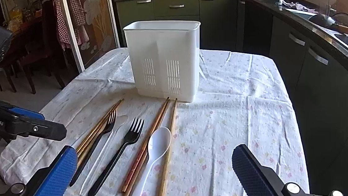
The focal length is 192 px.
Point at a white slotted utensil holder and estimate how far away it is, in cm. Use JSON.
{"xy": [165, 58], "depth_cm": 35.6}
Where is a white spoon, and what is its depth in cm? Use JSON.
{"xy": [151, 164], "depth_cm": 28.5}
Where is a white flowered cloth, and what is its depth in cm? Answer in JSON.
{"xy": [231, 138], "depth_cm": 30.4}
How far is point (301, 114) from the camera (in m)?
0.650
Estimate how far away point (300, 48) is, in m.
0.633
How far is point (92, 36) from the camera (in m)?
1.520
